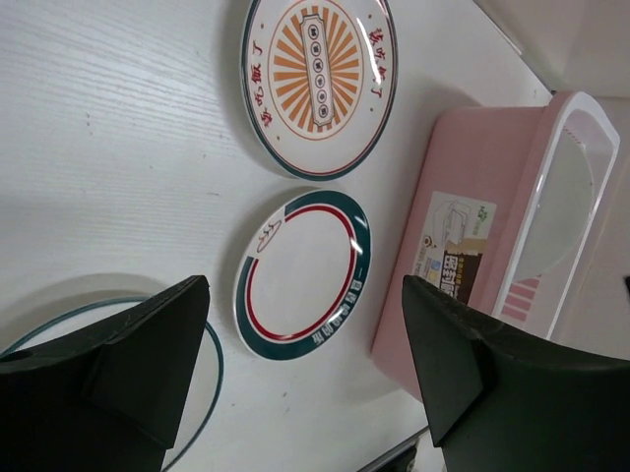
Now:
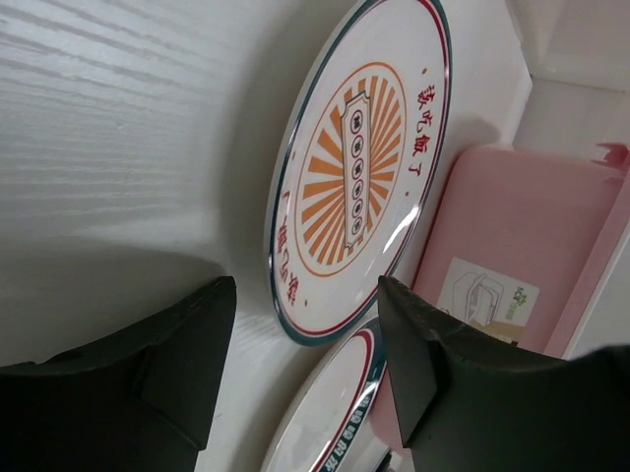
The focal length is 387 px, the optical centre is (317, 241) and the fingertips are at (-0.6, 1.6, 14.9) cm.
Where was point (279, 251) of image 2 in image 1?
[252, 79]
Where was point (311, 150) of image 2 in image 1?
[278, 34]
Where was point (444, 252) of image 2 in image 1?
[428, 189]
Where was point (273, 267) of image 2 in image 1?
[246, 85]
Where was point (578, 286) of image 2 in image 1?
[519, 193]
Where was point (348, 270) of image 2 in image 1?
[319, 144]
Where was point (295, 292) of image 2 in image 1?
[269, 122]
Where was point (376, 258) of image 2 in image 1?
[347, 150]
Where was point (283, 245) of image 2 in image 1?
[258, 81]
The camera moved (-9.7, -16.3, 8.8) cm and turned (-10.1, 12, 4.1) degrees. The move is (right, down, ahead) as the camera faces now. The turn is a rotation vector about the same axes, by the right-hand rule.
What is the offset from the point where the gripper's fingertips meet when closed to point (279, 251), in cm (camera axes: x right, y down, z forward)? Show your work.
Match in image 1: (252, 79)
Lens distortion: small
Without the rotation = (252, 79) rotated by (10.1, -12, -4.1) degrees = (136, -14)
Disparity in y = -14 − 251 = -265 px
Pixels from centre = -14 − 241 = -255 px
Depth = (focal length × move down − pixels from centre × move ahead) ÷ disparity = (387 × (-16.3) − (-255) × 8.8) ÷ (-265) = (-6308.1 − (-2244)) ÷ (-265) = -4064.1 ÷ (-265) = 15.3 cm
Right of the camera = (x − centre x) × depth ÷ focal length = (279 − 317) × 15.3 ÷ 387 = -1.5 cm
Down from the camera = (y − centre y) × depth ÷ focal length = (251 − 241) × 15.3 ÷ 387 = 0.4 cm
From the fingertips = (right, down, depth) − fingertips = (-1.5, 0.4, 15.3) − (-0.6, 1.6, 14.9) = (-0.9, -1.2, 0.4) cm
Is that point where the fingertips would close? maybe
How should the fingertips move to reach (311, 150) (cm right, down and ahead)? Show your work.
Match in image 1: (278, 34)
Lens distortion: small
Without the rotation = (278, 34) rotated by (10.1, -12, -4.1) degrees = (162, -72)
Disparity in y = -72 − 150 = -222 px
Pixels from centre = -72 − 241 = -313 px
Depth = (focal length × move down − pixels from centre × move ahead) ÷ disparity = (387 × (-16.3) − (-313) × 8.8) ÷ (-222) = (-6308.1 − (-2754.4)) ÷ (-222) = -3553.7 ÷ (-222) = 16.0 cm
Right of the camera = (x − centre x) × depth ÷ focal length = (311 − 317) × 16.0 ÷ 387 = -0.2 cm
Down from the camera = (y − centre y) × depth ÷ focal length = (150 − 241) × 16.0 ÷ 387 = -3.8 cm
From the fingertips = (right, down, depth) − fingertips = (-0.2, -3.8, 16.0) − (-0.6, 1.6, 14.9) = (0.4, -5.4, 1.1) cm
Is that point where the fingertips would close? no
